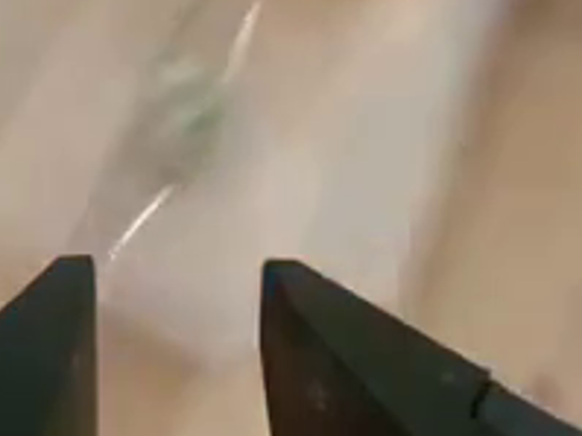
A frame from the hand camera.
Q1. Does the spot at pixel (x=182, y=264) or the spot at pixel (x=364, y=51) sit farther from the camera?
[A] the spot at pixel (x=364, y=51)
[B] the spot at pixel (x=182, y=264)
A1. A

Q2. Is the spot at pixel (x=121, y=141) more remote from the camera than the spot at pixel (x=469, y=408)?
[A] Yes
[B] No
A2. A

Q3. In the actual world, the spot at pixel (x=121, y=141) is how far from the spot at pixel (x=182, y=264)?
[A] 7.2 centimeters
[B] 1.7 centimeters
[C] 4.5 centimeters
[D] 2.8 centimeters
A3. C

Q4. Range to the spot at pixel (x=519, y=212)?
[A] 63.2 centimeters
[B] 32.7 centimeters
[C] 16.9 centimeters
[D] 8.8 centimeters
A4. B

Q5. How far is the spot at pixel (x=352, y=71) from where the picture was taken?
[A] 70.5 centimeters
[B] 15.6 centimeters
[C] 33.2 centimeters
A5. C

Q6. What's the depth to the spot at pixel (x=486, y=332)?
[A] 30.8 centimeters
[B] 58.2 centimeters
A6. A

